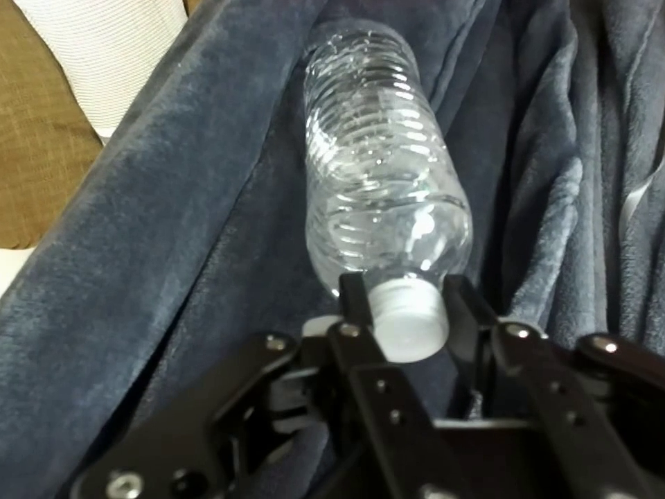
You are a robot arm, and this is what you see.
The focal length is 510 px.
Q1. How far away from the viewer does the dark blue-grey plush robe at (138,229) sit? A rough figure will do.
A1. Roughly 18 cm from the viewpoint.

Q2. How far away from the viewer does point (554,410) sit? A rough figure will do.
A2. Roughly 9 cm from the viewpoint.

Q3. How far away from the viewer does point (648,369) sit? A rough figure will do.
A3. Roughly 11 cm from the viewpoint.

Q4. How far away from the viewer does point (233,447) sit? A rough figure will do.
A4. Roughly 10 cm from the viewpoint.

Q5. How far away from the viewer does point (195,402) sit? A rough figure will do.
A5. Roughly 10 cm from the viewpoint.

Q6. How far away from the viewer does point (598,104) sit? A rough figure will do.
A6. Roughly 47 cm from the viewpoint.

